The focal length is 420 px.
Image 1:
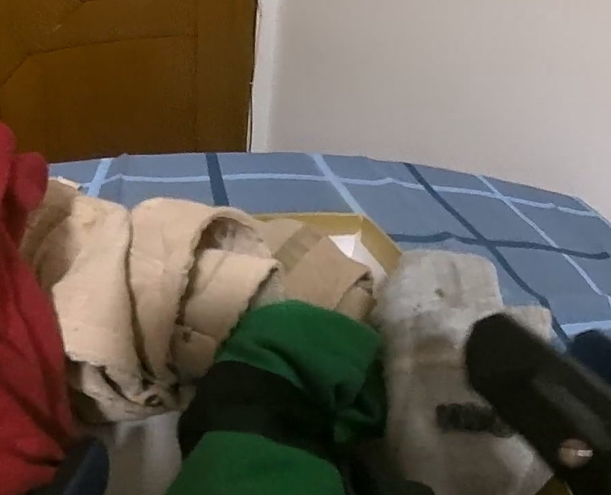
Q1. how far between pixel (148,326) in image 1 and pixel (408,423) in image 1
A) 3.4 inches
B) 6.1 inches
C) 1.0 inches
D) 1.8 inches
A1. A

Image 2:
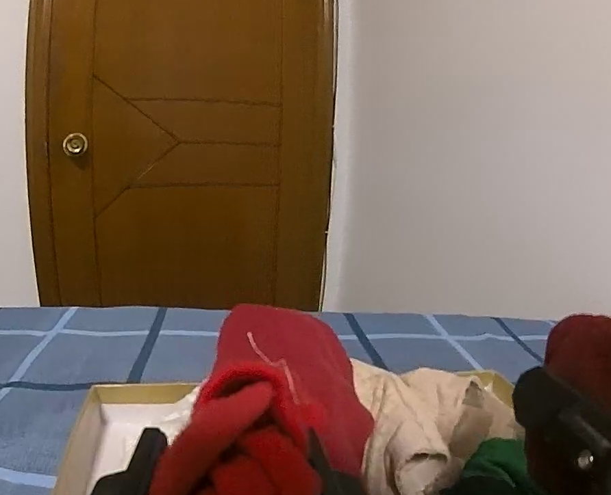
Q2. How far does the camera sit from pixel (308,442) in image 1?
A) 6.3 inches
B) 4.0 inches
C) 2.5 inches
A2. B

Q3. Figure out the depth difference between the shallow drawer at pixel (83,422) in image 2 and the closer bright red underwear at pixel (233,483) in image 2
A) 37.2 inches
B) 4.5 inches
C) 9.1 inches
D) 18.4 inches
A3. B

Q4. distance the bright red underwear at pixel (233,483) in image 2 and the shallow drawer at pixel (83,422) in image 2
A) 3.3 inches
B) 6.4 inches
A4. B

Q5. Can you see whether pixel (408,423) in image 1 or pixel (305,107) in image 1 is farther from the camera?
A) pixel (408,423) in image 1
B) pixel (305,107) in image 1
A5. B

